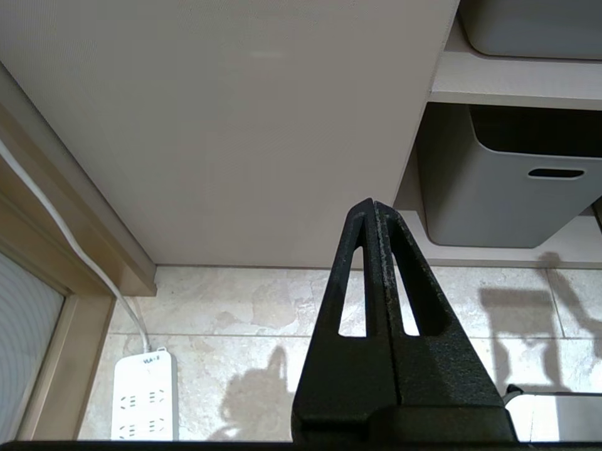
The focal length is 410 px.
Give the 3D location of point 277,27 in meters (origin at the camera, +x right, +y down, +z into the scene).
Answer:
(-0.020, -0.173, 0.360)

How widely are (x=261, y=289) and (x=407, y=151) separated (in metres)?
0.436

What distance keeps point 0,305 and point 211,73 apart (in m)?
0.423

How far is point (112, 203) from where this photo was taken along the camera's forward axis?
24.54 inches

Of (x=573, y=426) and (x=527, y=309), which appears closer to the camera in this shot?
(x=573, y=426)

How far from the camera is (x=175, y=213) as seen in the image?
2.106ft

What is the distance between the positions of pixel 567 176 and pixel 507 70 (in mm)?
230

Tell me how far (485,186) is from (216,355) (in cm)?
55.1

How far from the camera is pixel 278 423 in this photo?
0.703m

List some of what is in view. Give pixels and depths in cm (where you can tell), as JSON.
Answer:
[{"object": "power strip", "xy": [144, 401], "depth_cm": 69.7}, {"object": "white cable", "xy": [38, 193]}]

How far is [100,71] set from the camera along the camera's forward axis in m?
0.413

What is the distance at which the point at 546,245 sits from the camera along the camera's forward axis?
801mm

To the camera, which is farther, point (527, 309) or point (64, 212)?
point (527, 309)

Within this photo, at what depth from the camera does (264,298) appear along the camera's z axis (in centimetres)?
80.4

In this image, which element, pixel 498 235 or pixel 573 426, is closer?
pixel 573 426

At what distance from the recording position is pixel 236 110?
44.8 cm

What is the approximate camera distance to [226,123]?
1.530 feet

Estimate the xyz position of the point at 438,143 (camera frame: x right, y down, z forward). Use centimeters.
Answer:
(24.1, -14.5, 69.7)
